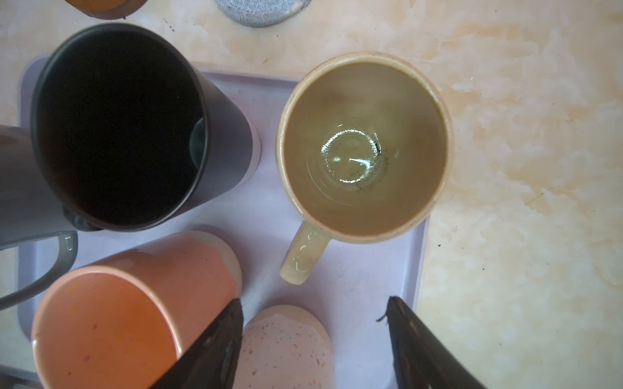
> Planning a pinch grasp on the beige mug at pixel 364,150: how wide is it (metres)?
0.082
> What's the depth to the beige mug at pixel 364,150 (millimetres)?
180
